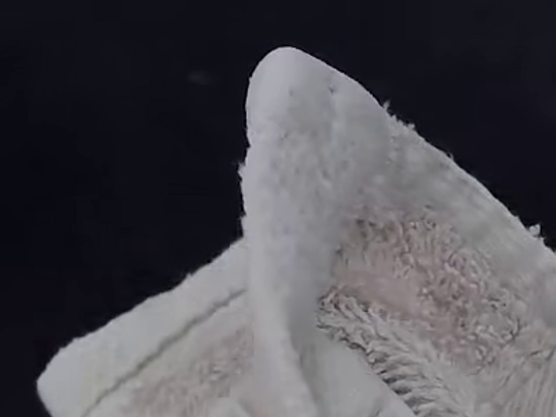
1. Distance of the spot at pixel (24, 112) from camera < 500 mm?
yes
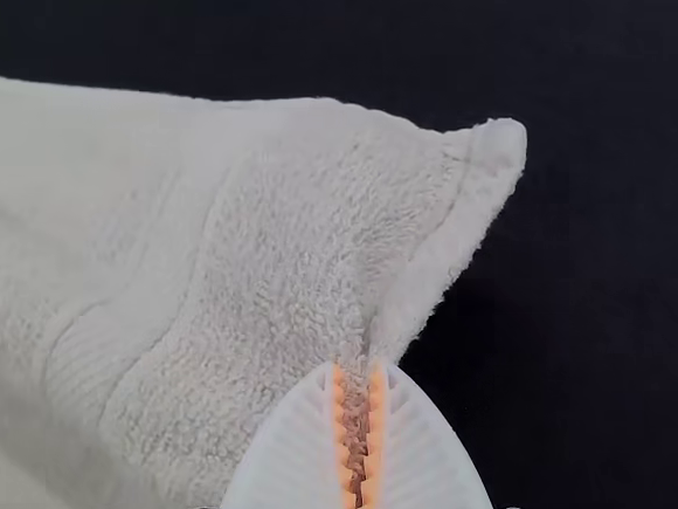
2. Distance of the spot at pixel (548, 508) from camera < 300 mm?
yes
